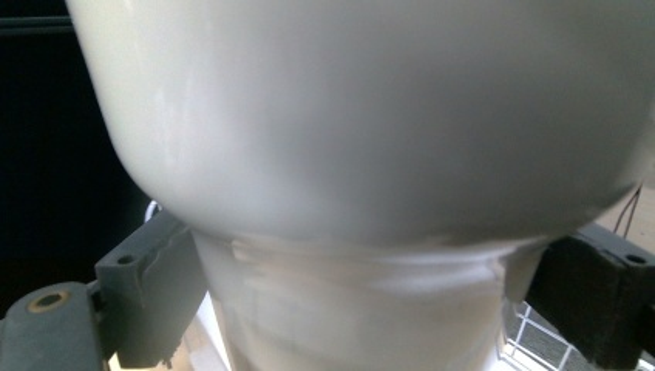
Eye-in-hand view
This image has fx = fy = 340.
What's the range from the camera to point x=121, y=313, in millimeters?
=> Roughly 65 millimeters from the viewpoint.
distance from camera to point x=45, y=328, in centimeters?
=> Close to 5.4 centimeters.
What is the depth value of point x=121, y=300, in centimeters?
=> Approximately 6.4 centimeters.
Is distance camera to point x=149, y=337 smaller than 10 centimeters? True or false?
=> true
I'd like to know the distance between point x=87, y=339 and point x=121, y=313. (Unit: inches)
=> Roughly 0.5 inches in a straight line.
